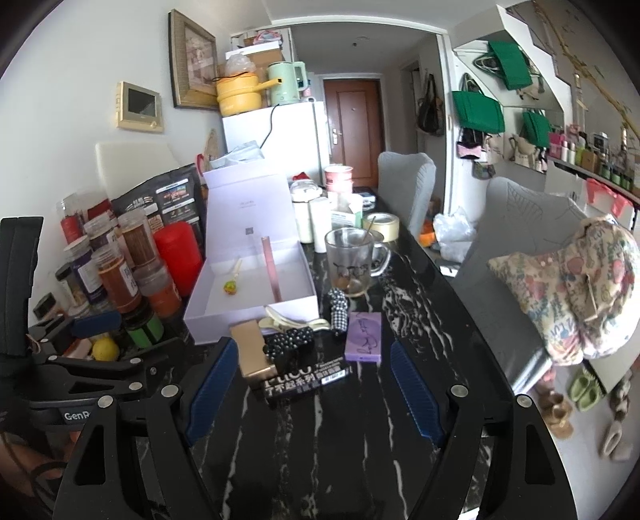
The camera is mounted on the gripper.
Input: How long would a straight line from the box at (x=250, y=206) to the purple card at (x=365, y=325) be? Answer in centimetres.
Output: 41.2cm
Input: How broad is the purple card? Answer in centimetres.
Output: 5.0cm
